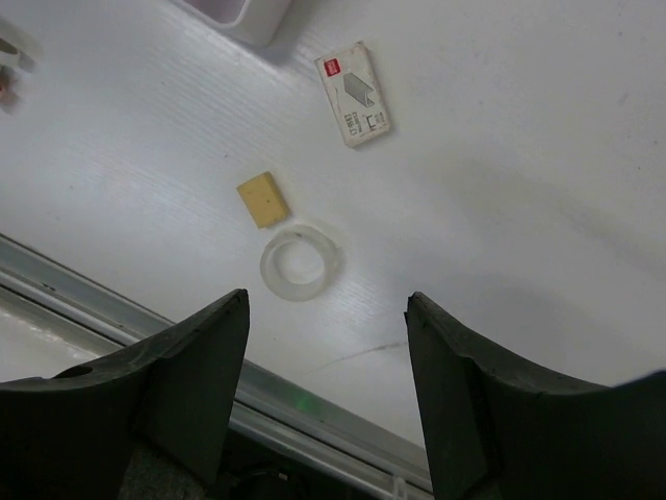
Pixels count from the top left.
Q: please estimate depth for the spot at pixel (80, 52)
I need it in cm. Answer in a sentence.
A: The depth of the spot at pixel (80, 52) is 25.9cm.
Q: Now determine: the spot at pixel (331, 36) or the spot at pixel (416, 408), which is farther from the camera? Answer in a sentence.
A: Of the two, the spot at pixel (331, 36) and the spot at pixel (416, 408), the farther is the spot at pixel (416, 408).
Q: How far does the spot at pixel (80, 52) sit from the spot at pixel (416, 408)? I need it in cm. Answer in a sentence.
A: Taking depth into account, the spot at pixel (416, 408) and the spot at pixel (80, 52) are 35.2cm apart.
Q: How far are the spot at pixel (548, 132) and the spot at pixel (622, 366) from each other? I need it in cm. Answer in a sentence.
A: A string stretched from the spot at pixel (548, 132) to the spot at pixel (622, 366) would measure 19.2cm.
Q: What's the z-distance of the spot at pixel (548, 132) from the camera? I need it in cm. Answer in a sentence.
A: From the viewpoint of this photo, the spot at pixel (548, 132) is 26.2cm away.
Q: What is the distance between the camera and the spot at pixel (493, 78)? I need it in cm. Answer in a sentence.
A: From where the picture was taken, the spot at pixel (493, 78) is about 25.3cm away.
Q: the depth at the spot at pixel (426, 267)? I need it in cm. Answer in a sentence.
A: Along the camera's viewing axis, the spot at pixel (426, 267) is 29.4cm out.
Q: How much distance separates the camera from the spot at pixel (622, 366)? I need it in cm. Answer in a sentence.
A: From the lens, the spot at pixel (622, 366) is about 31.2cm away.
